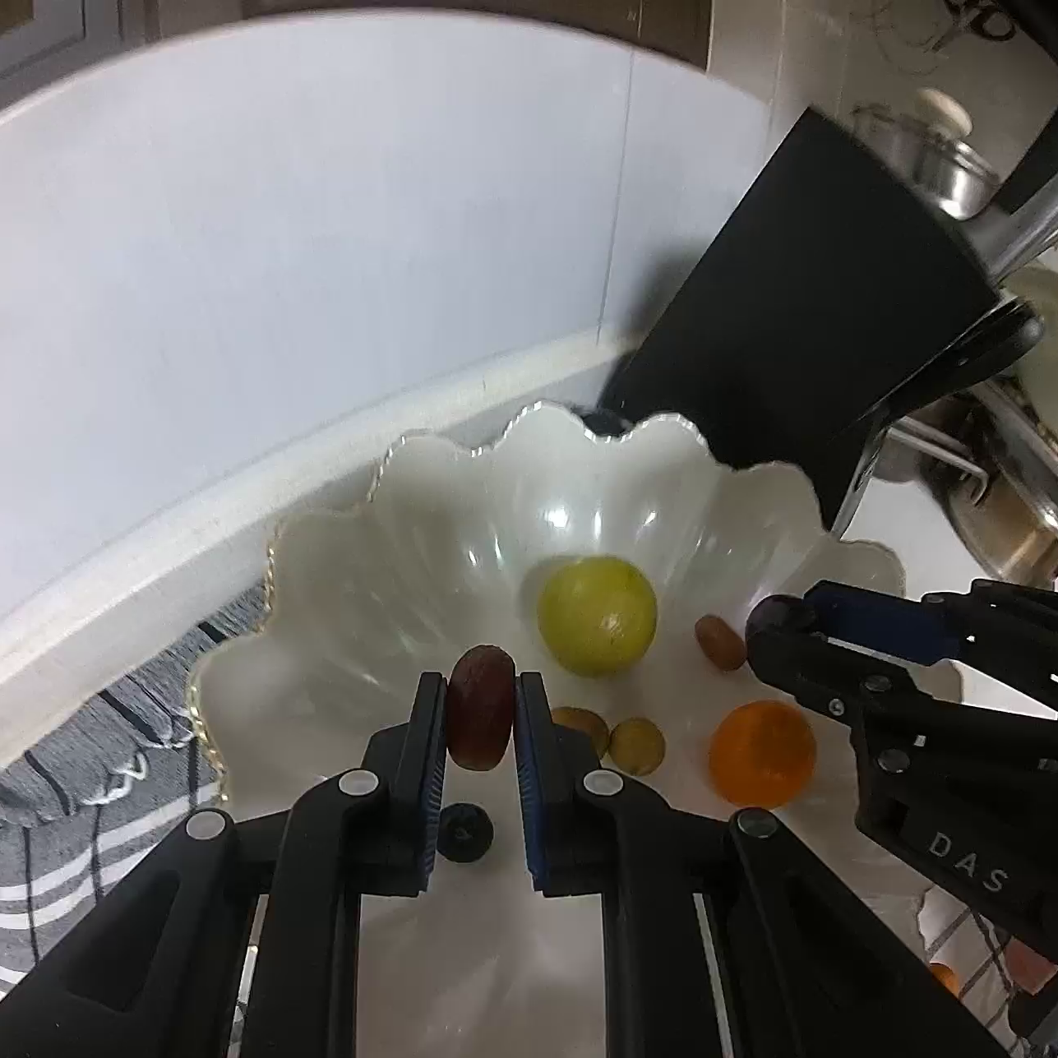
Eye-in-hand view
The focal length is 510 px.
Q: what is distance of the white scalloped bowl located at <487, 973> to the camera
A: Approx. 13.3 centimeters.
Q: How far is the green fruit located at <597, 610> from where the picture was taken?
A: Approx. 18.1 centimeters.
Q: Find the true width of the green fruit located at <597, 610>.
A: Approx. 4.6 centimeters.
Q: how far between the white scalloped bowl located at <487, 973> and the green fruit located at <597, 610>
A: Approx. 14.1 centimeters.
